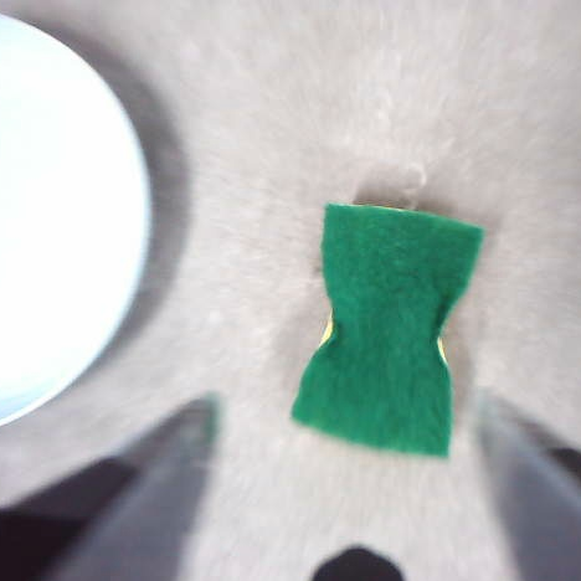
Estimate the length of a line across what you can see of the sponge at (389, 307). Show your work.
True size ≈ 9.7 cm
Edges: (367, 446), (405, 210)
Size in the image = √((405 - 367)² + (446 - 210)²) = 239 px
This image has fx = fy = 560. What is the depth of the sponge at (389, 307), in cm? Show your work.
Distance = focal length · true size / size in the image = 560 · 9.7 / 239 = 22.7 cm
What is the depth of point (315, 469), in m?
0.259
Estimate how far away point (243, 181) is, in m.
0.271
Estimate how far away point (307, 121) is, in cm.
27.0
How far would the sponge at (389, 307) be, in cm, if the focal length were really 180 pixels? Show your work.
Distance = focal length · true size / size in the image = 180 · 9.7 / 239 = 7.3 cm
